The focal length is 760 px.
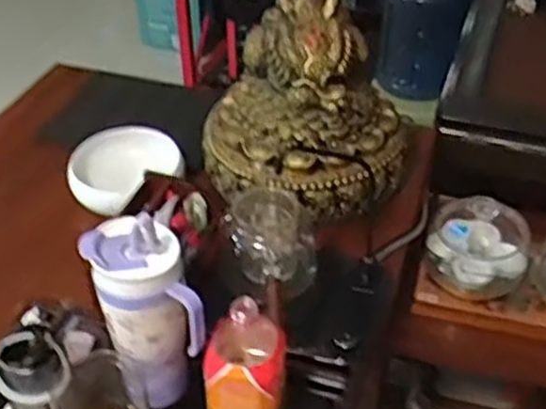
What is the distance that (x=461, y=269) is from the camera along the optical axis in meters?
1.248

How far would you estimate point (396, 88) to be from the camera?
270.5 centimetres

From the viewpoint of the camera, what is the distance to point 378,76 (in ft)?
9.106

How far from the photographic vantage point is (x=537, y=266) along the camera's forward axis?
4.263ft

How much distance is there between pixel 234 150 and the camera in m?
1.314

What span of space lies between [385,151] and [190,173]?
37.9 centimetres

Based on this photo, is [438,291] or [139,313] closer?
[139,313]

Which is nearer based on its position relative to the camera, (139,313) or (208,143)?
(139,313)

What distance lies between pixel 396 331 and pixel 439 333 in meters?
0.075

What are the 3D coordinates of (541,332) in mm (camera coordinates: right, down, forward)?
(446, 212, 1251)

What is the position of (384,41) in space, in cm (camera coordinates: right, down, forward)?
(39.5, -57.6, 267.0)

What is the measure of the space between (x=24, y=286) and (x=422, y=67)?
5.058 feet

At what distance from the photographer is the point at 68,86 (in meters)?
1.659

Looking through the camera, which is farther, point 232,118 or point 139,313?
point 232,118

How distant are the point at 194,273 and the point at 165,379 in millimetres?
211

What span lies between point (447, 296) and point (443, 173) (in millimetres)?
461

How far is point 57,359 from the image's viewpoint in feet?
2.864

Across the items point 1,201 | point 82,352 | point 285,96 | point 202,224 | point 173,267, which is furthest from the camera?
point 1,201

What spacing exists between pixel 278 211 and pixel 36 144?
74.9 centimetres

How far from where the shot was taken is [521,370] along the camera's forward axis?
129.9cm

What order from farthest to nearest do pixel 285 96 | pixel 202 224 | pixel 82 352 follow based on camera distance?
pixel 285 96, pixel 202 224, pixel 82 352

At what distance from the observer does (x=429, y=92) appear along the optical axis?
101.73 inches

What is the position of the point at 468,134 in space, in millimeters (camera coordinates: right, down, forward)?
(412, -147, 1590)
